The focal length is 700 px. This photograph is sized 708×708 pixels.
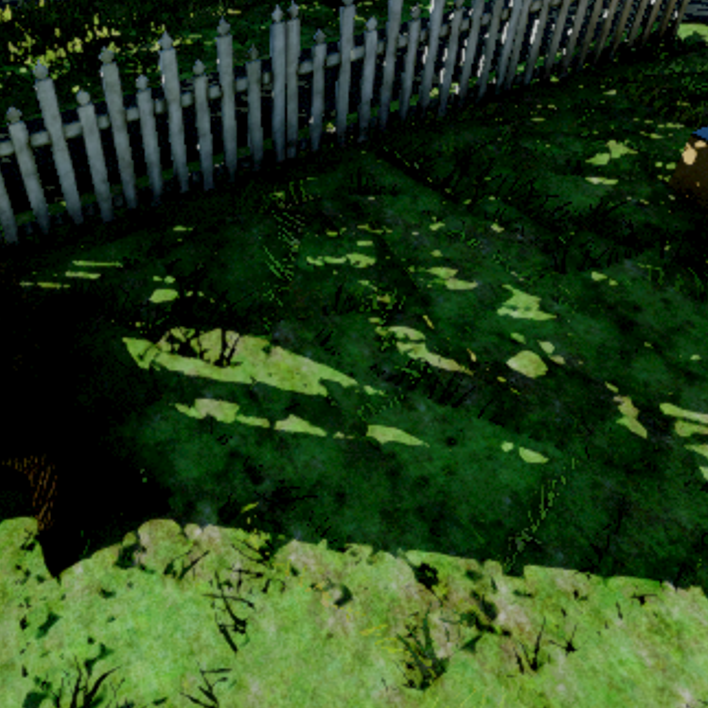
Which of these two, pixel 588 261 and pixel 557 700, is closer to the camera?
pixel 557 700

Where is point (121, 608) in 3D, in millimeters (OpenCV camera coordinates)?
(-884, 949, 2609)

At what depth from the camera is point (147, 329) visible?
3.58 meters

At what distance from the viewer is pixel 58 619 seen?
2.56 meters

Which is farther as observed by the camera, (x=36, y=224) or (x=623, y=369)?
(x=36, y=224)

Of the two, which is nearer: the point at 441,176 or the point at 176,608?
the point at 176,608

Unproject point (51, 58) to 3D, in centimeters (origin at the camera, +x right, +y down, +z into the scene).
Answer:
(-288, -283, 612)

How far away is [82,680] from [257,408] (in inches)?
53.0

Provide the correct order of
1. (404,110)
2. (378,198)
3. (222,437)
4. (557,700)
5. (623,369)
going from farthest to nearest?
(404,110) → (378,198) → (623,369) → (222,437) → (557,700)

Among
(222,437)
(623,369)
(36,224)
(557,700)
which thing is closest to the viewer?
(557,700)

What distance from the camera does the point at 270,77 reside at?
4.40 meters

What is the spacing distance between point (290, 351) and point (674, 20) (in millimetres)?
5119

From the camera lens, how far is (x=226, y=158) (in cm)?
459

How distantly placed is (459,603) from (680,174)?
3.28 m

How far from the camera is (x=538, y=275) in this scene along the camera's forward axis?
4.13 m

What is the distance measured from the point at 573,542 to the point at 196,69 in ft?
10.5

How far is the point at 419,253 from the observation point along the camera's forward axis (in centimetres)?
422

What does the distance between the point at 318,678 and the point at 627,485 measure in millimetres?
1527

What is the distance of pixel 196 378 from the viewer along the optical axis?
342cm

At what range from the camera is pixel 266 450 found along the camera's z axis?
3.16 metres

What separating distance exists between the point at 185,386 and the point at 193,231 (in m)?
1.25

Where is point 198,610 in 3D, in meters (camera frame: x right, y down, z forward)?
(-0.60, 0.95, 2.64)

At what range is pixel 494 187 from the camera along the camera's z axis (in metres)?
4.77
